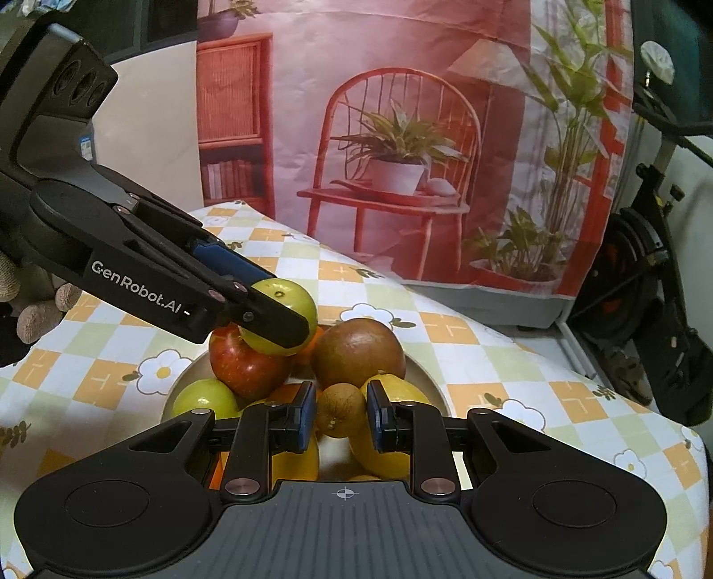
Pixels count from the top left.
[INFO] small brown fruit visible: yes
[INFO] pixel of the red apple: (243, 368)
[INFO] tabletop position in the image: (513, 356)
